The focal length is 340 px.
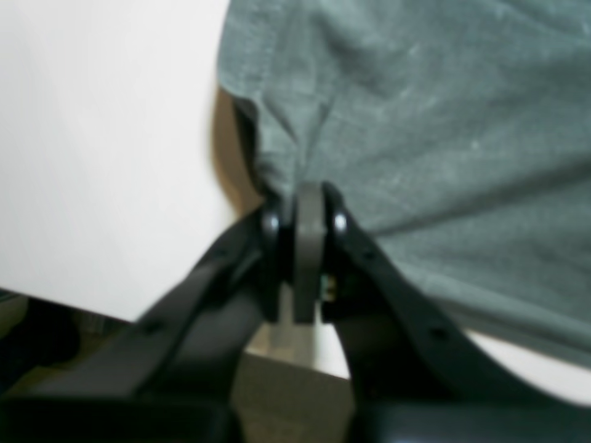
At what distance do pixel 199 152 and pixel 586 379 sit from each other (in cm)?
18.2

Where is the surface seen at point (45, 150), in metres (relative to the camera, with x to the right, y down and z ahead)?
(-0.097, -0.028, 0.129)

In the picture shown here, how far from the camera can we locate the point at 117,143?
0.420ft

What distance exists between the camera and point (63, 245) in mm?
132

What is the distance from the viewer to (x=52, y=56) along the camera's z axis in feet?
0.42

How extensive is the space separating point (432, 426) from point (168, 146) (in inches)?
4.81

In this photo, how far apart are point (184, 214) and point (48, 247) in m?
0.06

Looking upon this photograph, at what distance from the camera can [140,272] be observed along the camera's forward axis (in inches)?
5.18

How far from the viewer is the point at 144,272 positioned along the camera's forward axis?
5.18 inches

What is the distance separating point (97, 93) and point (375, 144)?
0.11m

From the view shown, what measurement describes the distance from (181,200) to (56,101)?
62mm

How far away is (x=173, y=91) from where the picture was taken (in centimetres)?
12.7

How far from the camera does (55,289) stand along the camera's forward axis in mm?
134

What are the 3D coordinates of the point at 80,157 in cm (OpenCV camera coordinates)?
(-8.3, -2.5, 12.9)

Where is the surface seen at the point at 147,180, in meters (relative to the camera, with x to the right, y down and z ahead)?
(-0.057, -0.016, 0.129)

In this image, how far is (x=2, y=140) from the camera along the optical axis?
13.0 centimetres

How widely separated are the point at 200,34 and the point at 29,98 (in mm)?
71

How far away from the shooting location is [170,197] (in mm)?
129
